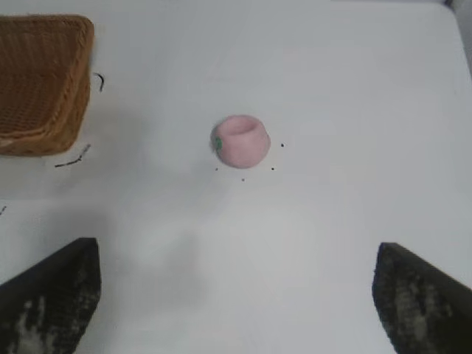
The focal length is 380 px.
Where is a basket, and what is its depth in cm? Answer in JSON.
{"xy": [45, 88], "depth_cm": 49.3}
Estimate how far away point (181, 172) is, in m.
0.43
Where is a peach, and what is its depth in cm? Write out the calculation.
Pixel: (241, 141)
Endpoints: (217, 157), (264, 126)
Size in pixels = √((264 − 217)² + (157 − 126)²) = 56 px
Physical size ≈ 6.4 cm
Depth = focal length × physical size ÷ size in pixels = 380 × 6.4 ÷ 56 = 43.4 cm
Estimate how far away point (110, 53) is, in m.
0.52
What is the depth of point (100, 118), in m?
0.47
